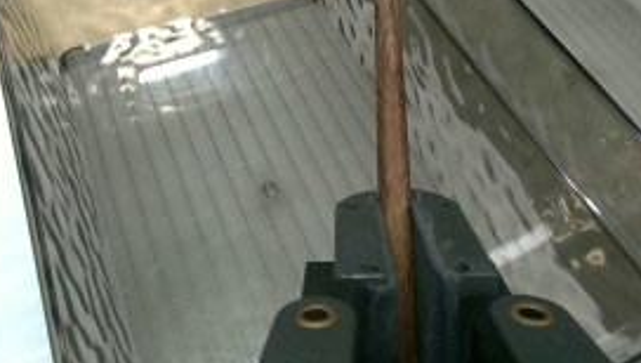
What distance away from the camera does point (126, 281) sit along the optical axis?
21.4 cm

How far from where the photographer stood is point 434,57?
0.680 feet

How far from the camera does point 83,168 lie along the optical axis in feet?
0.795

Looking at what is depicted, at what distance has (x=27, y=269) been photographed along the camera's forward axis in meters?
0.219

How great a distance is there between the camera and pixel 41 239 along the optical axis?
0.467 ft

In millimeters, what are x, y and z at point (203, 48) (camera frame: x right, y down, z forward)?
(-64, -73, 288)

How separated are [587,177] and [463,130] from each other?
0.052m

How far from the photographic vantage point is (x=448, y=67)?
199mm

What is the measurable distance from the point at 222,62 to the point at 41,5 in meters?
0.091

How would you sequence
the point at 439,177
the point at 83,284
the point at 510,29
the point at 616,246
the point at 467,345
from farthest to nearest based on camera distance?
the point at 439,177 → the point at 510,29 → the point at 83,284 → the point at 616,246 → the point at 467,345

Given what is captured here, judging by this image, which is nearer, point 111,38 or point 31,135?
point 31,135

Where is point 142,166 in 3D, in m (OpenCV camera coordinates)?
(-0.083, -0.007, 0.246)

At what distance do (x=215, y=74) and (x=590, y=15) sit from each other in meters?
0.229

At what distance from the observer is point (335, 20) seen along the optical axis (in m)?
0.294

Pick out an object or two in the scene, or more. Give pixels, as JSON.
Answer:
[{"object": "thin brown chopstick", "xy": [390, 81]}]

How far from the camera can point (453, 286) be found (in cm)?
7.4

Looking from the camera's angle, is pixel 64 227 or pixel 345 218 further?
pixel 64 227

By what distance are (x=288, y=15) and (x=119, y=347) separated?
0.671ft
